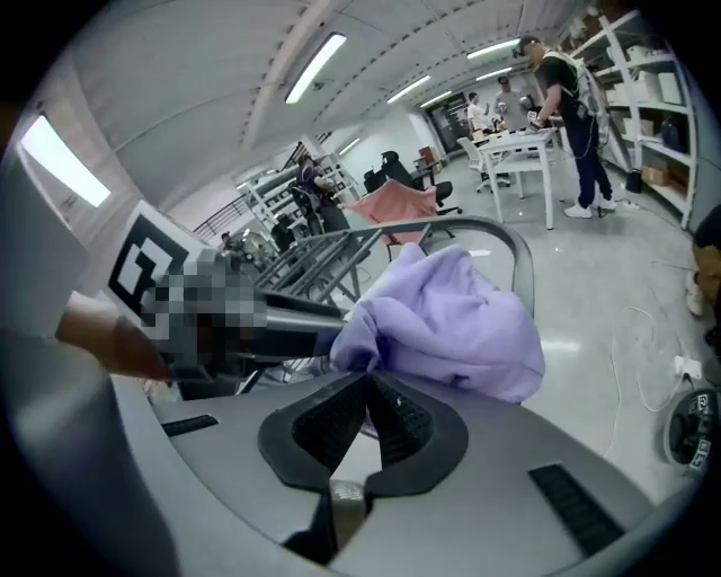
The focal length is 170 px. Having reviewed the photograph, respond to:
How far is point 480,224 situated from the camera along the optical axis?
211 millimetres

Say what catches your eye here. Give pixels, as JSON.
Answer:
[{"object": "lilac garment", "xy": [451, 316]}]

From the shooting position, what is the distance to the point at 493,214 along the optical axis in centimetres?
161.6

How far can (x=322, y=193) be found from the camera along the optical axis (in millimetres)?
1945

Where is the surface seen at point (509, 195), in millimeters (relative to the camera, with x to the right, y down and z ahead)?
(1834, -1219, 1689)

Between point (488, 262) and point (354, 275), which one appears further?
point (488, 262)

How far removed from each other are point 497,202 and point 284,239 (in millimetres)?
2505

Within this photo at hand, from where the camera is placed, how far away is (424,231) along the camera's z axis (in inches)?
10.57

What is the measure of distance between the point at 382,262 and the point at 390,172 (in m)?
1.094

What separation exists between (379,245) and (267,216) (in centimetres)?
186.8

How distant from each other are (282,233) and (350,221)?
105.8 cm

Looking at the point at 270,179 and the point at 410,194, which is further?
the point at 270,179

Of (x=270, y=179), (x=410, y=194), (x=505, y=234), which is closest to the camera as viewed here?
(x=505, y=234)

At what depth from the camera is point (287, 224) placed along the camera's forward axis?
8.400 ft

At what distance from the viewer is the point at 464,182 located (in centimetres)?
289.1

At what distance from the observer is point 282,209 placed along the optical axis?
2.573 meters

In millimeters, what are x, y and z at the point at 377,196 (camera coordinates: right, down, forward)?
(57, -679, 1169)

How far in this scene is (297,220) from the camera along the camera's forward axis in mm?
2676
